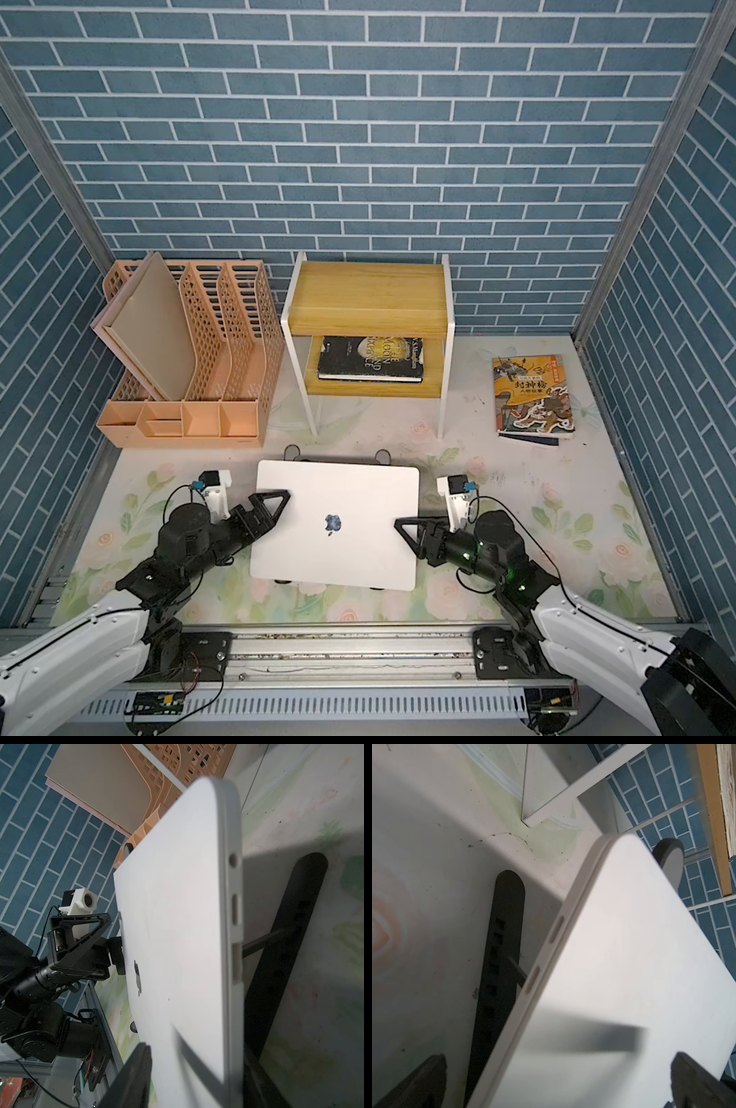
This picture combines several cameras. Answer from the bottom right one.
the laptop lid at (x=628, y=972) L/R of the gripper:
Right.
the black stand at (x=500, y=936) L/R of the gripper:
Left.
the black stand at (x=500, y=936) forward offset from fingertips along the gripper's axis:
0.079 meters.
